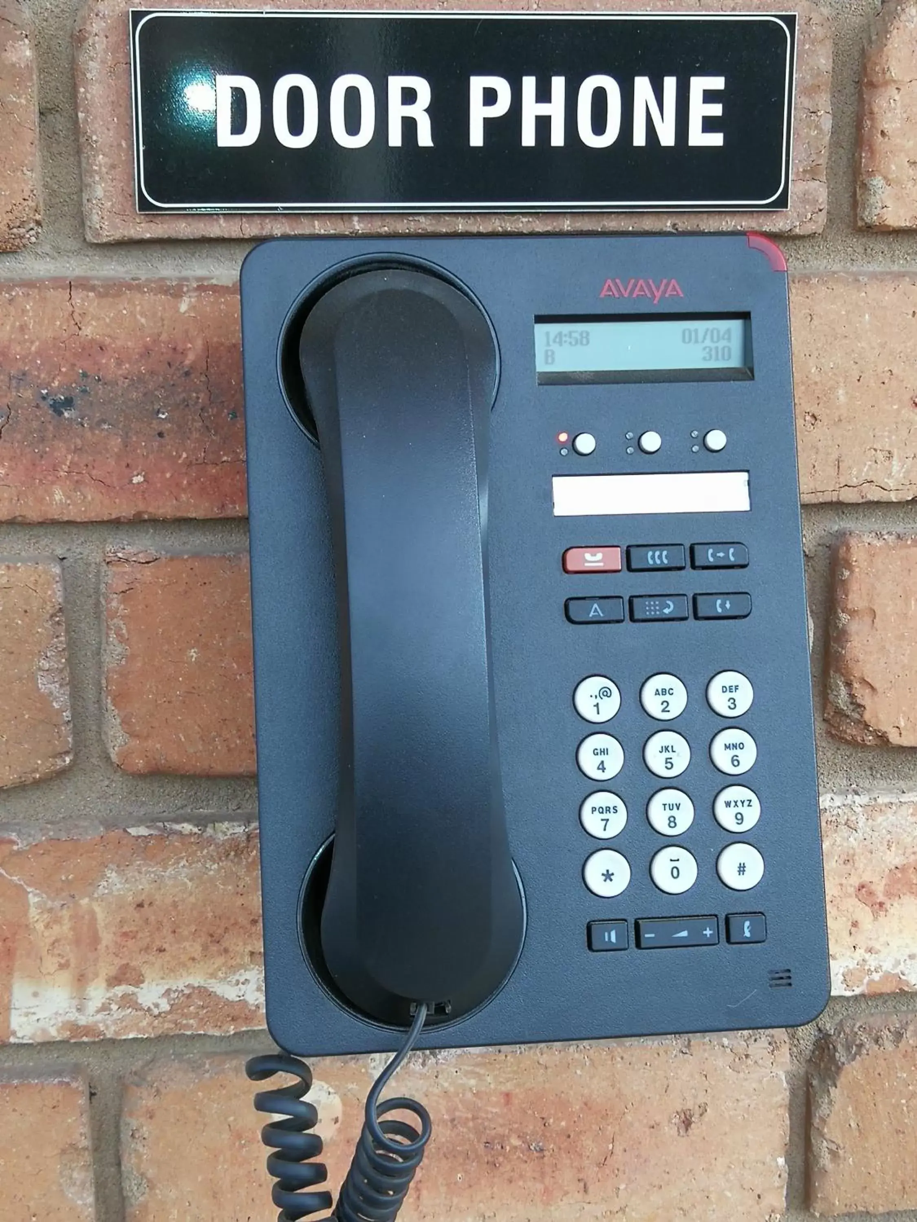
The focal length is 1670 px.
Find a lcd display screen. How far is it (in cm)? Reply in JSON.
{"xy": [644, 348], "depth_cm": 47.3}
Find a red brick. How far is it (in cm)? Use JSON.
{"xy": [179, 665], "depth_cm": 51.5}
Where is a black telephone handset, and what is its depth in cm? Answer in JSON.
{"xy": [410, 647], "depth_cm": 44.0}
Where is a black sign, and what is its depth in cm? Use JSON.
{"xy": [459, 113], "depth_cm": 50.3}
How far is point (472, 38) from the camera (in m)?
0.500
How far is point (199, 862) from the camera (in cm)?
52.4
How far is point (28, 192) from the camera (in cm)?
50.4
